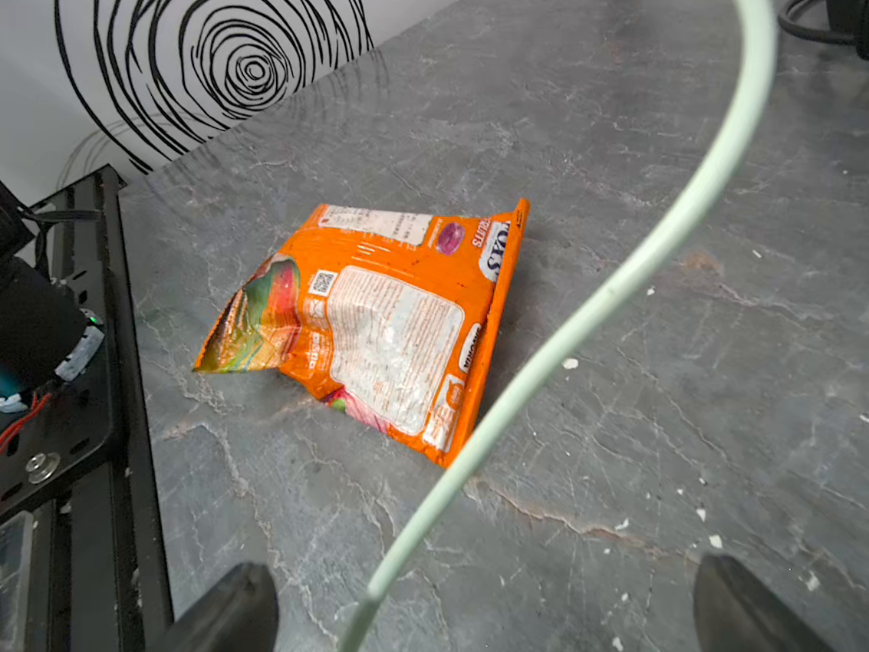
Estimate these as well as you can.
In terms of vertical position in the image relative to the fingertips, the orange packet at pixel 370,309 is further up.
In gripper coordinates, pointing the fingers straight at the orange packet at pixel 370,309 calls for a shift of 48 mm to the left and 23 mm down.
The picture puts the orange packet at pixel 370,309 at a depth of 229 mm.
